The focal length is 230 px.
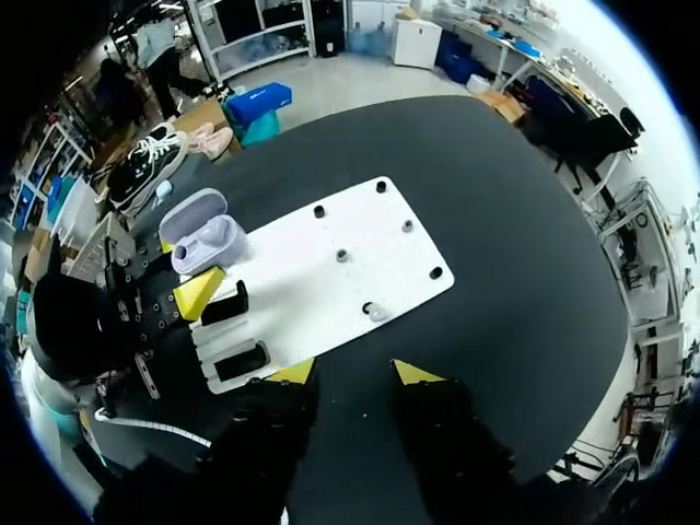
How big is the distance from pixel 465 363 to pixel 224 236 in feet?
0.81

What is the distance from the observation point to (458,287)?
24.1cm

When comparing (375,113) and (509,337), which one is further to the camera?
(375,113)

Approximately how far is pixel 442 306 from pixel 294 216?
0.642 ft

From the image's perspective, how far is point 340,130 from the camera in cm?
31.6

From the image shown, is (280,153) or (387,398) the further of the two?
(280,153)

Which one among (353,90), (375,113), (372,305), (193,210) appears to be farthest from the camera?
(353,90)

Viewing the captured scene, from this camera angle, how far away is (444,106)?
13.74 inches

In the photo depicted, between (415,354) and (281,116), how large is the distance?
1.89 m

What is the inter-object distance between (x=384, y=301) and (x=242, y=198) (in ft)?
0.76

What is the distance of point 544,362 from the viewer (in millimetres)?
211

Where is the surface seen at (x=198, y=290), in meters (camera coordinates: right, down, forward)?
(-0.094, 0.009, 0.116)

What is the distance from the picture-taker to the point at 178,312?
0.355 feet

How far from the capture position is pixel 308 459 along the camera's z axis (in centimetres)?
18.6

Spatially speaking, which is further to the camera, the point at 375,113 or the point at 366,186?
the point at 375,113

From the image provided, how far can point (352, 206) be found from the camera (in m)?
0.26

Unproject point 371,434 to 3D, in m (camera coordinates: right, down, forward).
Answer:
(0.017, 0.165, 0.196)

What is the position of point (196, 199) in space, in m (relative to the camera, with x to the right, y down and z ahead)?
(-0.089, -0.042, 0.103)

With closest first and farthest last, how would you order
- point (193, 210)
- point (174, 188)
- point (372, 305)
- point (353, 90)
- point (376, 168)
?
point (193, 210), point (372, 305), point (376, 168), point (174, 188), point (353, 90)

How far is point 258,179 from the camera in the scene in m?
0.29

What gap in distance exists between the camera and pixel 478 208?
27.3 cm

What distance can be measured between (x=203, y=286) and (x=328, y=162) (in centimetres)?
24.6

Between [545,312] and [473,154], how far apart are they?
266mm
